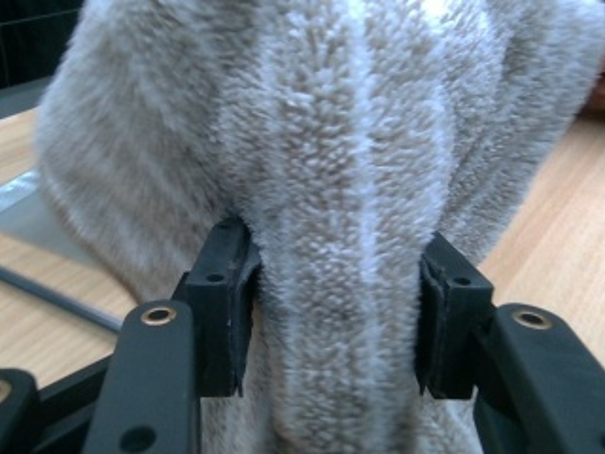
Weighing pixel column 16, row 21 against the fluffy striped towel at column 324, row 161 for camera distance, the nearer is the fluffy striped towel at column 324, row 161.
